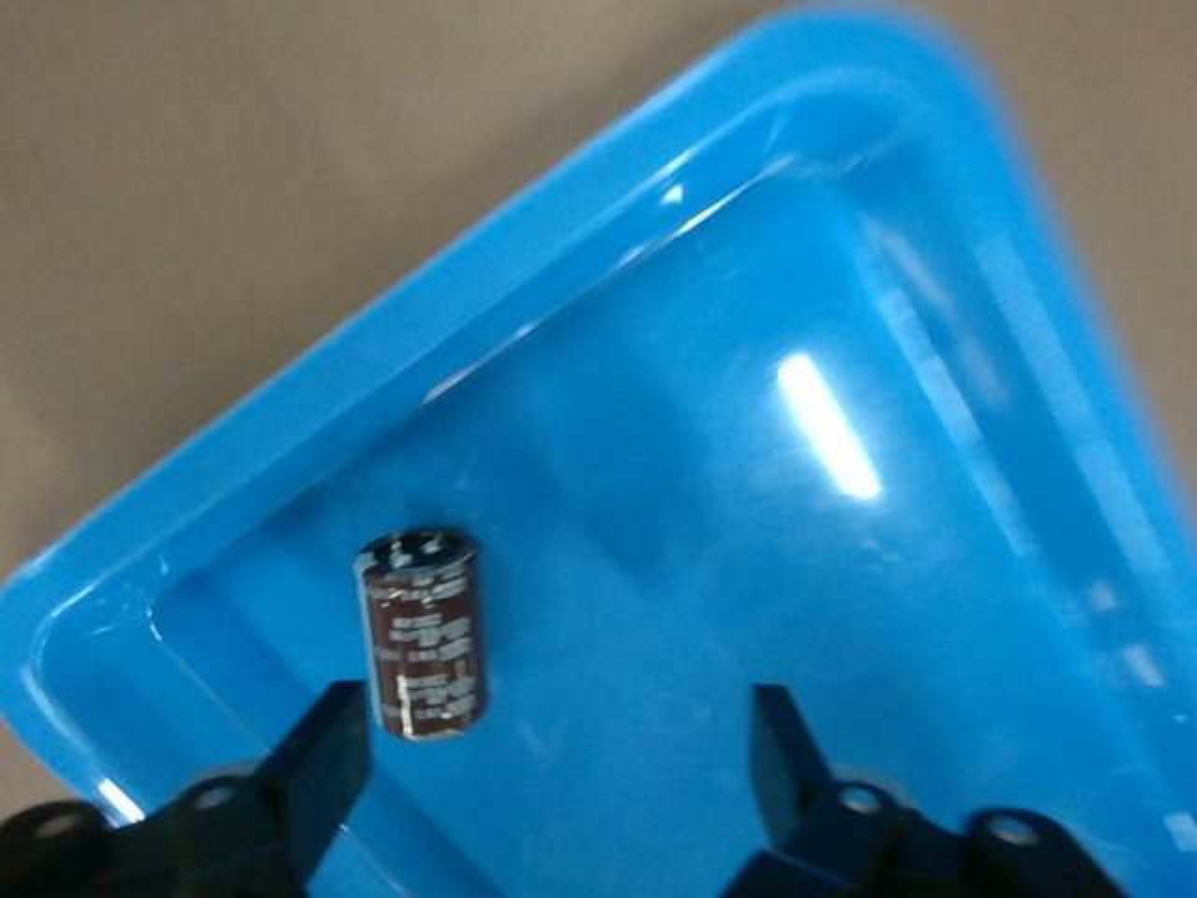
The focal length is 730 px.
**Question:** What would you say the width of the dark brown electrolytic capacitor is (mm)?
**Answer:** 27mm

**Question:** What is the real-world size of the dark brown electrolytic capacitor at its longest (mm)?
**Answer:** 52mm

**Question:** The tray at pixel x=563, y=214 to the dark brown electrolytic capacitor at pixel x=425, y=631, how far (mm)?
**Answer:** 98mm

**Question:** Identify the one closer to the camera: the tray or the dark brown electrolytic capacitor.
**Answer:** The tray

